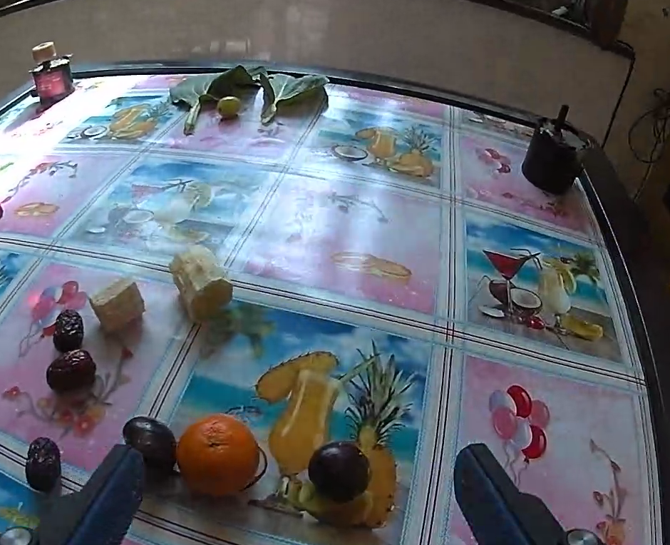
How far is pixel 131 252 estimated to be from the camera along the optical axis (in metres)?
0.286

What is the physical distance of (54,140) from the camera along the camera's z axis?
1.367ft

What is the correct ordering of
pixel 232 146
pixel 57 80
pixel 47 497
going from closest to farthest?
pixel 47 497, pixel 232 146, pixel 57 80

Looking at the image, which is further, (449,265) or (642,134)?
(642,134)

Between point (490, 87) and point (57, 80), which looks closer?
point (57, 80)

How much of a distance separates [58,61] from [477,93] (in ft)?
3.489

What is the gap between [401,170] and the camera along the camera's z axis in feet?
1.283

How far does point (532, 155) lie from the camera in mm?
404

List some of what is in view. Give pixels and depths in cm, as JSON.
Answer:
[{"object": "single orange", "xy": [219, 454], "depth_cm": 16.4}, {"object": "dark plum", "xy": [338, 471], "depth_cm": 17.2}, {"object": "table", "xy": [346, 235], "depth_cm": 31.7}]

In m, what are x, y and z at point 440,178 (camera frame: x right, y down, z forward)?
(0.097, -0.087, 0.390)

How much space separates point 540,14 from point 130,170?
114.0 cm

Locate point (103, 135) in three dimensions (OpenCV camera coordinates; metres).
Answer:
(-0.249, -0.159, 0.421)

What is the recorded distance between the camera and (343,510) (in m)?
0.179

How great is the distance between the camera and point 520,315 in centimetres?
27.7

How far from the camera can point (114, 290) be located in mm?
227

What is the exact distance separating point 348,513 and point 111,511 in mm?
129

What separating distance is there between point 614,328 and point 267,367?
0.253 meters

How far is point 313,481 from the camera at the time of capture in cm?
17.7
